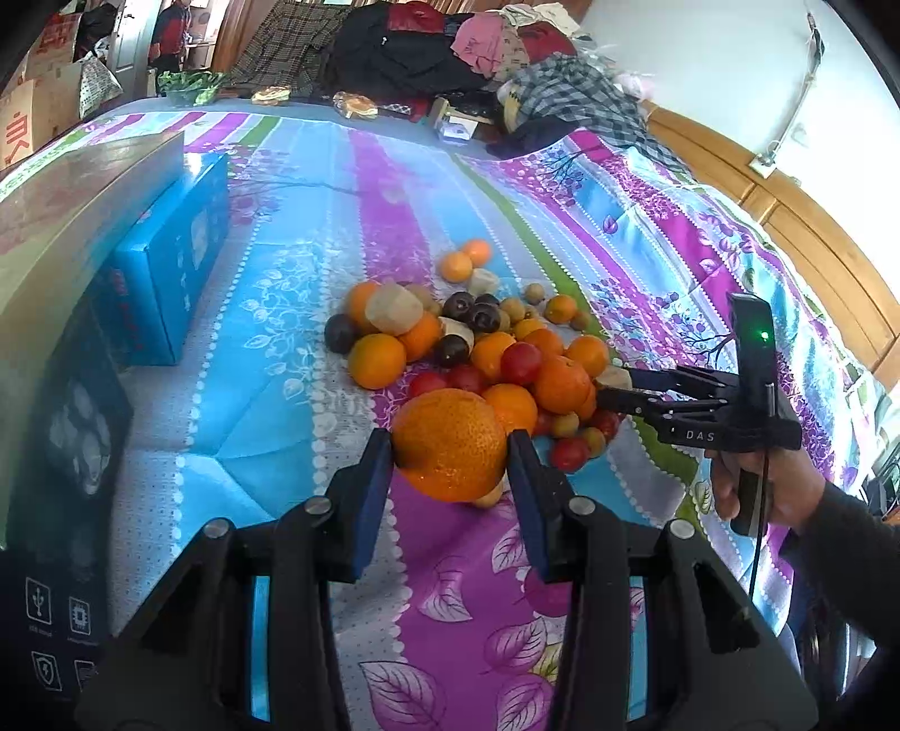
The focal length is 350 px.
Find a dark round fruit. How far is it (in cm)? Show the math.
Position in the image: (342, 333)
Edge pixels: (329, 350), (350, 318)
Apparent size = sqrt((350 - 329)**2 + (350 - 318)**2) = 38 px
True size ~ 2.6 cm
Distance from the camera = focal length * true size / apparent size = 350 * 2.6 / 38 = 23.9 cm
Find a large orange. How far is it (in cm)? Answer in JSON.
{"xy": [448, 437], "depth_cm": 10.4}
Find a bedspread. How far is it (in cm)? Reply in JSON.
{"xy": [448, 633], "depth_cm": 13.1}
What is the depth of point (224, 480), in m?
0.137
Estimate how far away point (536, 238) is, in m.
0.525
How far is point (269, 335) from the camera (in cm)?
21.2
